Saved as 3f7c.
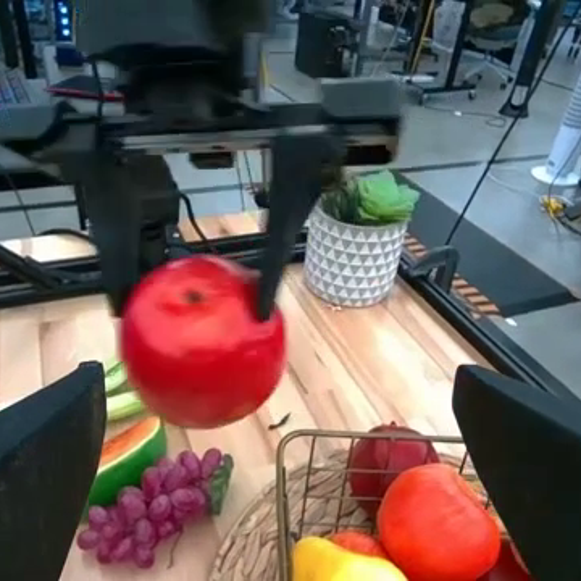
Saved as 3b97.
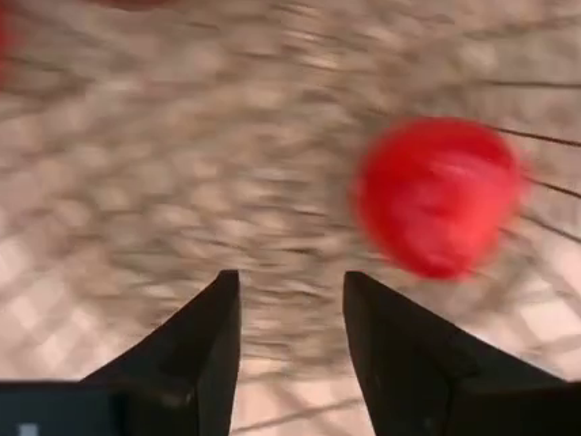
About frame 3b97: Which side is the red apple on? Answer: Right
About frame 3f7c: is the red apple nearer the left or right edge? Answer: Left
